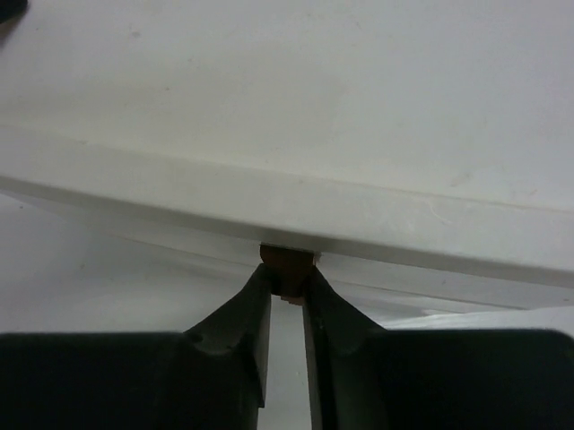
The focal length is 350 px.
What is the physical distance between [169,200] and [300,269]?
0.170ft

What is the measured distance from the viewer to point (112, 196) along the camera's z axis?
10.6 centimetres

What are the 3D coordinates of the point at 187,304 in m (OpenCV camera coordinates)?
(-0.097, 0.081, 0.329)

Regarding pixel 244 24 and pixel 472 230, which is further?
pixel 244 24

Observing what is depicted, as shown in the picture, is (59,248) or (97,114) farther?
(59,248)

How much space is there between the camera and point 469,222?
0.310 ft

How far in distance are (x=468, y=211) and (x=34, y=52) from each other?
0.160 m

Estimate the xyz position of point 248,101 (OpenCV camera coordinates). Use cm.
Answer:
(-1.5, -4.0, 12.1)

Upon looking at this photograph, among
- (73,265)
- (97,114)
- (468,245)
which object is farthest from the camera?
(73,265)

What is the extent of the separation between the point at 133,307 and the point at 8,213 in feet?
0.583

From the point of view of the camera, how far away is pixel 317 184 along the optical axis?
10.1cm

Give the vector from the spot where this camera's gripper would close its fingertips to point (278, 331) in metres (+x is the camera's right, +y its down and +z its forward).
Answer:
(-0.009, 0.078, 0.165)

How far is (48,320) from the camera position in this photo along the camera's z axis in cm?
33.3

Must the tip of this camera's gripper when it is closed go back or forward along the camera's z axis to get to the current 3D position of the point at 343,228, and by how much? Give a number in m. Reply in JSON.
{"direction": "back", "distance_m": 0.051}

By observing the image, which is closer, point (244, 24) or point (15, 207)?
point (244, 24)

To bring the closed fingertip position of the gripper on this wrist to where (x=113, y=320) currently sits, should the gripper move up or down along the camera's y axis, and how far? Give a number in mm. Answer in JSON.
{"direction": "down", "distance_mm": 74}

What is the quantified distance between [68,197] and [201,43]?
0.231 feet

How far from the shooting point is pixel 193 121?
12.0 cm

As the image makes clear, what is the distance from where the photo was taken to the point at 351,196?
9.9cm

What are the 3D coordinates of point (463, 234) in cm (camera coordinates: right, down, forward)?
(4.6, 0.5, 9.4)

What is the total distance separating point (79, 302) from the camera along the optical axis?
336 mm

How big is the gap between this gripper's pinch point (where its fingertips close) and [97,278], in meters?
0.272

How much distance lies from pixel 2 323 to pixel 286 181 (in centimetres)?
37.8

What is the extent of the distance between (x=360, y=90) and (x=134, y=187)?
79 mm

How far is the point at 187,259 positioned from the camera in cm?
34.1

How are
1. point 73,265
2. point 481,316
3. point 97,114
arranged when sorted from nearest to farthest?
point 97,114 → point 481,316 → point 73,265

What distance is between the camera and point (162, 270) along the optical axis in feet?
1.115
